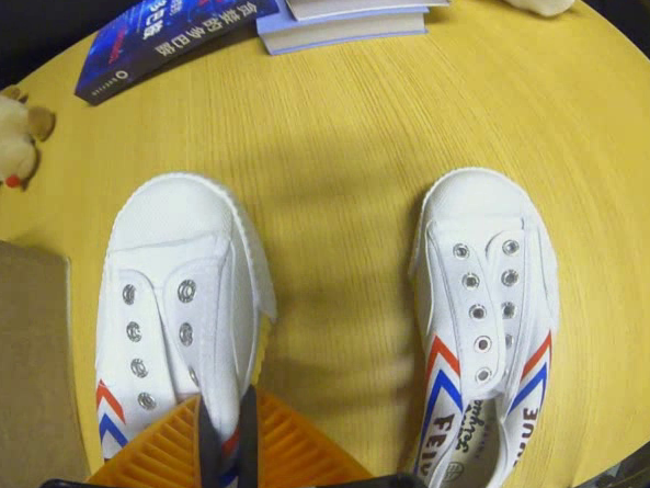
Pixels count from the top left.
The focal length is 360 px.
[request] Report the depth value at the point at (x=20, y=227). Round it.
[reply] 34 centimeters.
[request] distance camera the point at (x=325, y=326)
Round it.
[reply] 24 centimeters.
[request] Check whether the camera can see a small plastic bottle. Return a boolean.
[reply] False
